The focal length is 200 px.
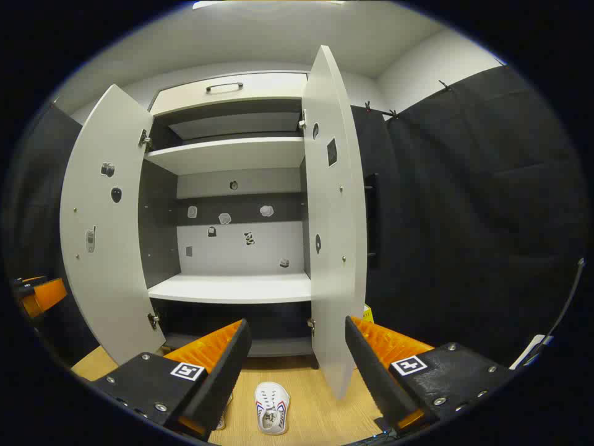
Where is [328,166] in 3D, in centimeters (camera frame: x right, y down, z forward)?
(5.1, -10.0, 29.8)

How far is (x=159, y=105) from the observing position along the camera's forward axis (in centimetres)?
43.1

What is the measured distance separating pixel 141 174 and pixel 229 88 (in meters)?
0.412

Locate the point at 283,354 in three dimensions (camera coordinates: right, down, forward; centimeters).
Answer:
(-3.5, 41.7, 43.7)

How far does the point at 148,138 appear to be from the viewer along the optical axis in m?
0.414

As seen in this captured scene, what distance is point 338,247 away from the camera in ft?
0.899

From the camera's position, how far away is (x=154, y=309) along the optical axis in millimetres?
425

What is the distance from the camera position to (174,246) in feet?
2.188

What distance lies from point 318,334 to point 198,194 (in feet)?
2.306

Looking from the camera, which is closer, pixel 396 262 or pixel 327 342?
pixel 327 342

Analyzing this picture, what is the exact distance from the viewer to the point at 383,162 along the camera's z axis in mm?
983

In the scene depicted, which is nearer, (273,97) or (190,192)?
(273,97)

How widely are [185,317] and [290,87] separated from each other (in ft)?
3.328

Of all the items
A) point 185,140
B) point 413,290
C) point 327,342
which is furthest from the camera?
point 413,290

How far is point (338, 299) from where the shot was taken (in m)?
0.274

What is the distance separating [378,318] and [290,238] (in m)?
0.749

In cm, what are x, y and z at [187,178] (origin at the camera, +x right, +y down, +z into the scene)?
(-45.6, -21.2, 71.4)

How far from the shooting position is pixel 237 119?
0.593m

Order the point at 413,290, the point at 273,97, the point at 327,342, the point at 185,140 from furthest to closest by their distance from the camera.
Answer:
1. the point at 413,290
2. the point at 185,140
3. the point at 273,97
4. the point at 327,342

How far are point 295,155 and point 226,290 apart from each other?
0.535 meters

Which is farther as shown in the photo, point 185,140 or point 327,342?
point 185,140

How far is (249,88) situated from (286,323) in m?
0.908

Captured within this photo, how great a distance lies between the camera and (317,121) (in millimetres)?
340
